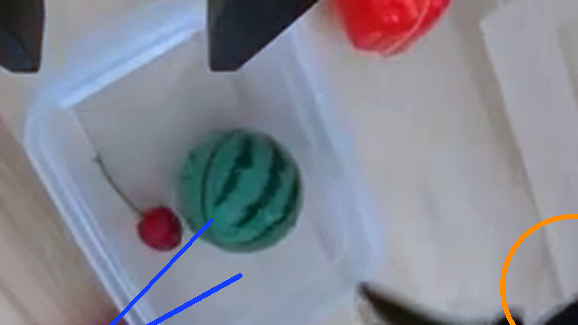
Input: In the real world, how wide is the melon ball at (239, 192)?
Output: 0.061 m.
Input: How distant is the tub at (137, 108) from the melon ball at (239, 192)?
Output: 0.069 m.
